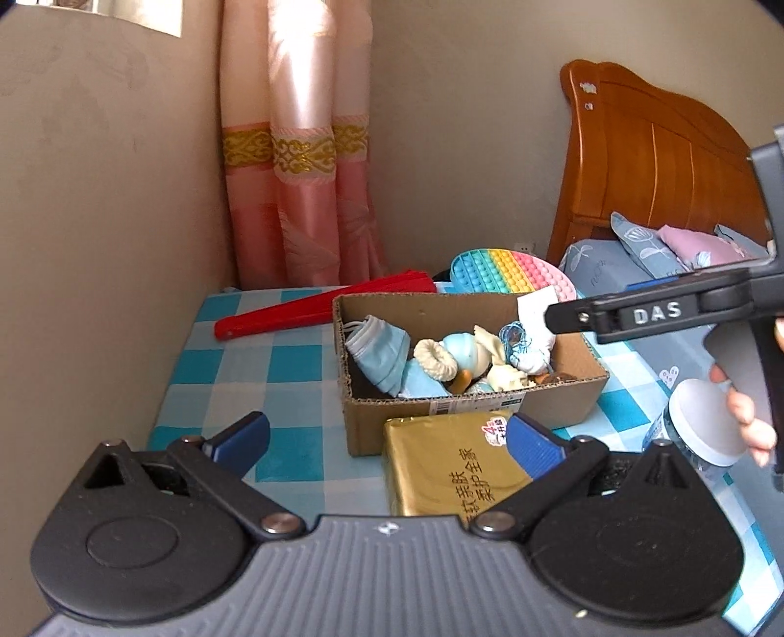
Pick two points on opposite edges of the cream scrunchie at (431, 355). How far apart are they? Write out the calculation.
True size ≈ 4.3 cm
Opposite edges: (417, 342), (453, 378)
Size in pixels = √((453 - 417)² + (378 - 342)²) = 51 px
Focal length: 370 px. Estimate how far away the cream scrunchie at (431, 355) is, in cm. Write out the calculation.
Distance from the camera = focal length · true size / size in pixels = 370 · 4.3 / 51 = 31.2 cm
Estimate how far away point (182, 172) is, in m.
0.361
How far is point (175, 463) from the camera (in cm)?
7.8
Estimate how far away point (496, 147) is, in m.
1.028
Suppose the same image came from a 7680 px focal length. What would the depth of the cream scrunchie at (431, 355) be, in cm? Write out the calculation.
Distance from the camera = focal length · true size / size in pixels = 7680 · 4.3 / 51 = 647.5 cm
